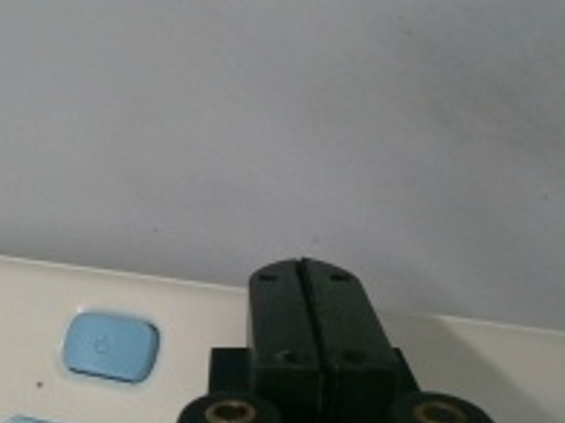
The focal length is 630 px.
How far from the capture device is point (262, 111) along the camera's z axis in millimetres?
170

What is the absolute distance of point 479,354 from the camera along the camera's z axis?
106 millimetres

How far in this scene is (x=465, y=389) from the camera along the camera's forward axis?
10.3cm

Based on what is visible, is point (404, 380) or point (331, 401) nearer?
point (331, 401)

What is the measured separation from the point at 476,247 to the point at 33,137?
4.89 inches

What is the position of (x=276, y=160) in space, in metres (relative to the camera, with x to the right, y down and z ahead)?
(-0.002, -0.013, 0.162)

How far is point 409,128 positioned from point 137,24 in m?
0.089

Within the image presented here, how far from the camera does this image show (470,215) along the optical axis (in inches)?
5.80

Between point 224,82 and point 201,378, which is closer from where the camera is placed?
point 201,378

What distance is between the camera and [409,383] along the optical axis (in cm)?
9.8

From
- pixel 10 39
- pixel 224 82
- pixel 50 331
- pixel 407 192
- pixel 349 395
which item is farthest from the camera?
pixel 10 39

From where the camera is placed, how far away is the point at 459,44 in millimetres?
169

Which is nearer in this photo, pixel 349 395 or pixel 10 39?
pixel 349 395

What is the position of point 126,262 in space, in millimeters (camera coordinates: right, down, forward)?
(-40, 13, 157)

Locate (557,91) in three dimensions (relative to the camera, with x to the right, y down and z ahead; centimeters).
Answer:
(6.5, -2.8, 15.8)

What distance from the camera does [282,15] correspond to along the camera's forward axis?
18.3 cm

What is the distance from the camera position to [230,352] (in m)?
0.099

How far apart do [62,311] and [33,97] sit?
0.297ft

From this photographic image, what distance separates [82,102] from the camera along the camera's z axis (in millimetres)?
182

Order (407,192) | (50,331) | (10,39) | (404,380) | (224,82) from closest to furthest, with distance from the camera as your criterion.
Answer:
(404,380), (50,331), (407,192), (224,82), (10,39)

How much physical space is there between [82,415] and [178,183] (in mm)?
70

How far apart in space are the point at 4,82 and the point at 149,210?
0.070 meters

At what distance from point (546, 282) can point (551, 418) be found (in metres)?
0.044
